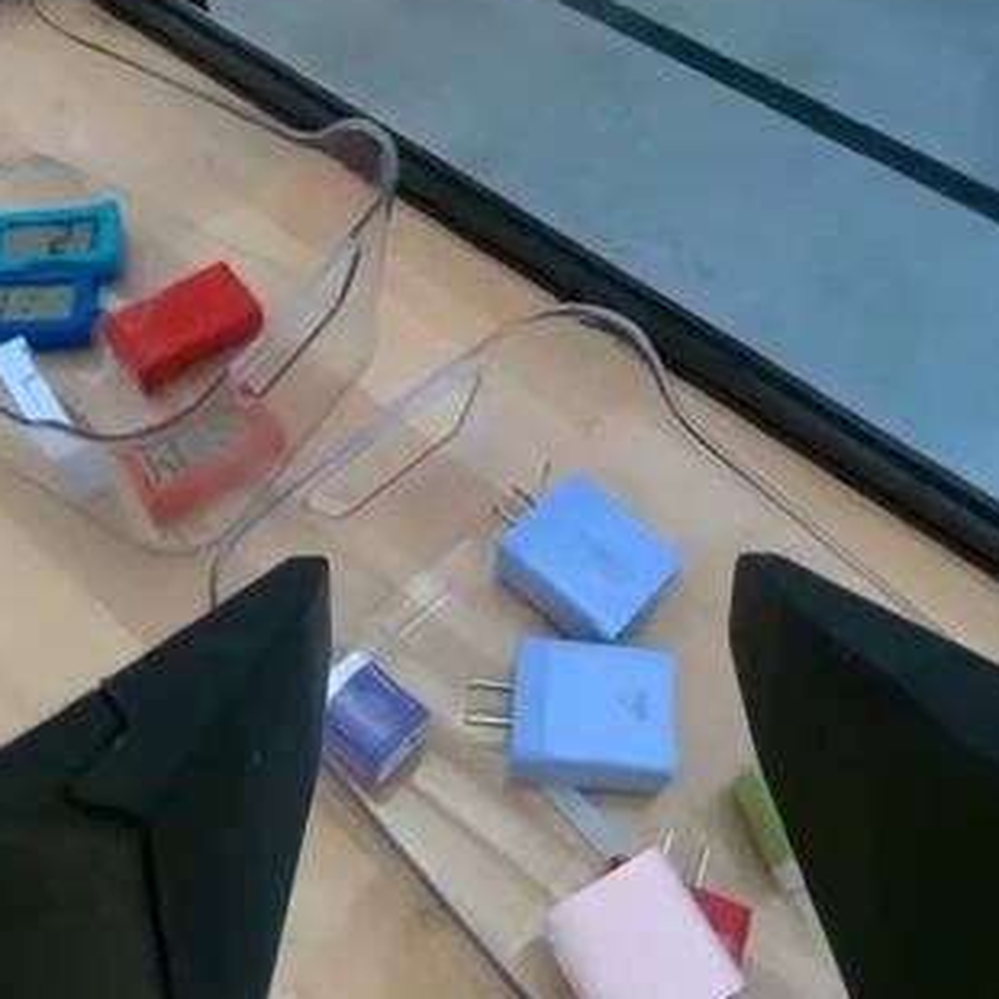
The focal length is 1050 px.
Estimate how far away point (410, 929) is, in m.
0.35
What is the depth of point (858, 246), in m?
1.71
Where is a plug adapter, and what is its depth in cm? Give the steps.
Location: (584, 559)
Endpoints: (523, 514), (647, 612)
Size in pixels = √((647 − 523)² + (612 − 514)²) = 158 px
Real size ≈ 5.9 cm
Distance from the camera = focal length × real size / size in pixels = 1050 × 5.9 / 158 = 39.2 cm
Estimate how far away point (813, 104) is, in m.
1.91
